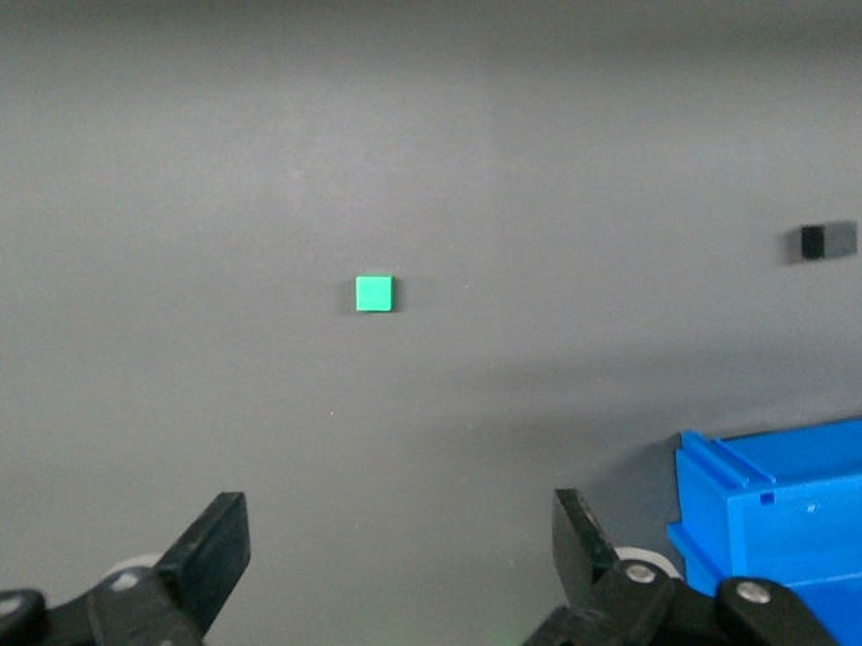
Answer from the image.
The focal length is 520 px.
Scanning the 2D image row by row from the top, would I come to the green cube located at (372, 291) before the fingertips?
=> Yes.
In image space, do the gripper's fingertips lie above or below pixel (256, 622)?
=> In the image, the gripper's fingertips are above pixel (256, 622).
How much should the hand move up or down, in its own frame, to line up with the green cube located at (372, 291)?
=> The gripper should go 6.7 cm up.
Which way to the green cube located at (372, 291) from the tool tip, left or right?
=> Left, that's it.
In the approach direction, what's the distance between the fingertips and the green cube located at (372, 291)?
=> About 39.8 cm, forward only.
